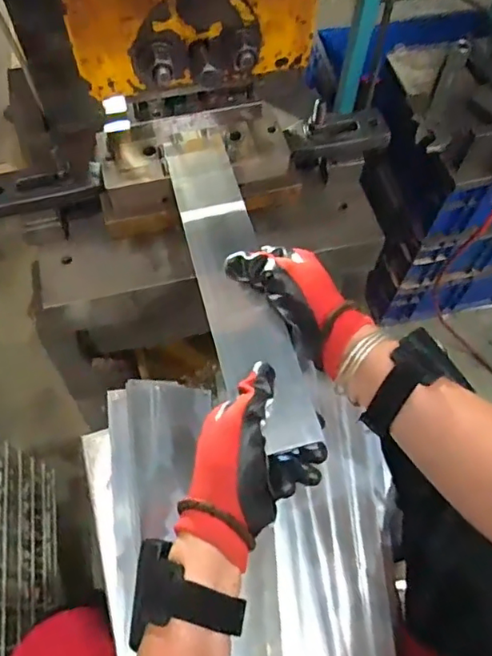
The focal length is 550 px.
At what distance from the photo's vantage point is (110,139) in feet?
1.834

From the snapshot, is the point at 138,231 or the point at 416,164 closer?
the point at 138,231

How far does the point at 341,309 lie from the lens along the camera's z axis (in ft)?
1.425

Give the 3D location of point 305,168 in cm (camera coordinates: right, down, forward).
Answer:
(6.8, -18.2, 62.4)

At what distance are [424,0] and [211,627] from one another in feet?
6.797

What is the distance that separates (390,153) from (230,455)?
0.820m

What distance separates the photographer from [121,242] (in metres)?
0.578

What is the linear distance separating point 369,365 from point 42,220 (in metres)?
0.357

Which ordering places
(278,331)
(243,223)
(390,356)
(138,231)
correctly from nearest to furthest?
(390,356), (278,331), (243,223), (138,231)

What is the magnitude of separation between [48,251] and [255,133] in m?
0.244

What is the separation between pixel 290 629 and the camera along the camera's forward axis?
1.790 feet

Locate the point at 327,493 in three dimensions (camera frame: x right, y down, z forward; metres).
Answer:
(0.087, 0.174, 0.597)

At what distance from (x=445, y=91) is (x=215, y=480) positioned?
2.685ft

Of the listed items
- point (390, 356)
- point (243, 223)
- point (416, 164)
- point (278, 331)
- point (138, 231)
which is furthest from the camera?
point (416, 164)

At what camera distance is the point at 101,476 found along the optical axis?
2.011 ft

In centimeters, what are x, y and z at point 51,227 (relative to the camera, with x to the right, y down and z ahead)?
(-19.9, -10.2, 55.9)

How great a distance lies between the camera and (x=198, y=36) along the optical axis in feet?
1.224

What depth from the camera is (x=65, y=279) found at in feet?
1.838

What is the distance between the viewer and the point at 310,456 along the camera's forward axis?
417mm

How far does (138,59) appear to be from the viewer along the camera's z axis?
0.376 meters

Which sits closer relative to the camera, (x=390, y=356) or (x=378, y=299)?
(x=390, y=356)

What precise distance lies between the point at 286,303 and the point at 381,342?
8.3cm

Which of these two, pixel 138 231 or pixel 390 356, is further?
pixel 138 231
